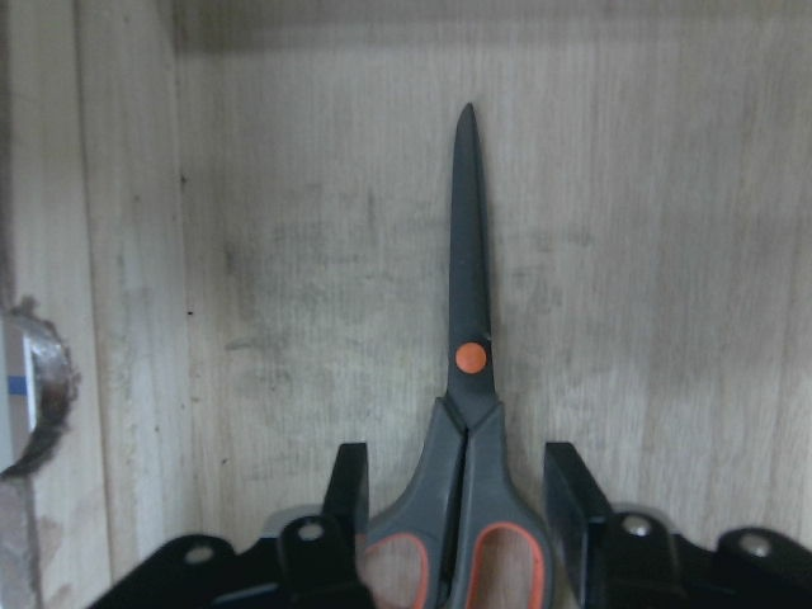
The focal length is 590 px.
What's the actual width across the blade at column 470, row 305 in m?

0.012 m.

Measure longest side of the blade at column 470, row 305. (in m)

0.101 m.

